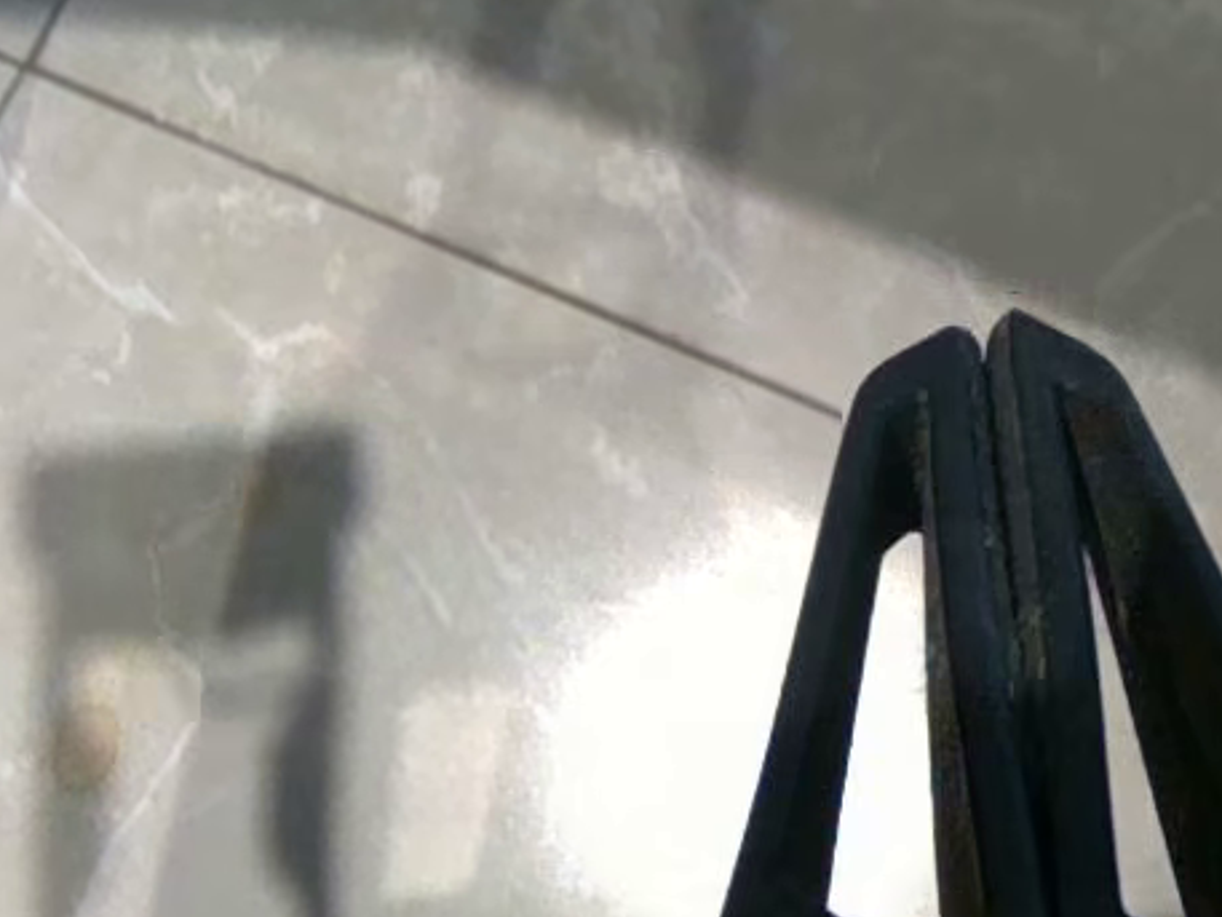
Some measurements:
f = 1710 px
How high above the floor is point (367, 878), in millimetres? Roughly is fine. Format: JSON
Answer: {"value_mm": 0}
